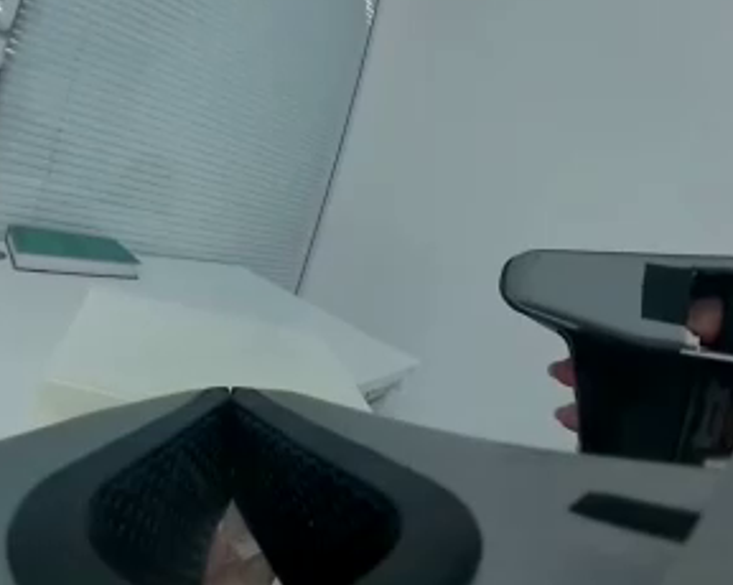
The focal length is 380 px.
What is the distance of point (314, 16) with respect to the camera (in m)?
1.000

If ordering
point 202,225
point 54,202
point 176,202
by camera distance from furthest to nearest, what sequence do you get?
1. point 202,225
2. point 176,202
3. point 54,202

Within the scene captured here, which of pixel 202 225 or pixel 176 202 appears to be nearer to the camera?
pixel 176 202

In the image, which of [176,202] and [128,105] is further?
[176,202]

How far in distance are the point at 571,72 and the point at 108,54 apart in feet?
4.183

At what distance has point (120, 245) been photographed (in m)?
0.745

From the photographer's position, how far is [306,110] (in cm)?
112.0

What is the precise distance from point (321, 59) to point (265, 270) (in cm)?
72.6

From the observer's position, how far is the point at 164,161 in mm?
807

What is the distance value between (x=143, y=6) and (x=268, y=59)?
399mm

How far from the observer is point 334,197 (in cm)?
134.7

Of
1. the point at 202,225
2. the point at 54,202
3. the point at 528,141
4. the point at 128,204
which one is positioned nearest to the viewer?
the point at 54,202

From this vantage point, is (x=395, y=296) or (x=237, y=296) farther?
(x=395, y=296)

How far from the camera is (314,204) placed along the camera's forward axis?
51.88 inches

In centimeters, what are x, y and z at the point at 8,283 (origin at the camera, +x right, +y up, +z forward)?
(-54.4, -1.6, 43.4)

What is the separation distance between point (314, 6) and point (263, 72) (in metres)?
0.306

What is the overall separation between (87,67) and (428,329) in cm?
117.5

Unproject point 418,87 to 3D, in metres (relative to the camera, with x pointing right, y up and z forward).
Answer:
(0.209, 0.672, 1.219)

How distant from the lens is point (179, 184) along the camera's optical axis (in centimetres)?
86.7

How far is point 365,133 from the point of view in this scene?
50.81 inches

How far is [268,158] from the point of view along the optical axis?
1.073 metres

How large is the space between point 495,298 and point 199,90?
100.2 cm

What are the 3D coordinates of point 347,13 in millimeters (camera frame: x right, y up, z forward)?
(-7, 925, 1102)
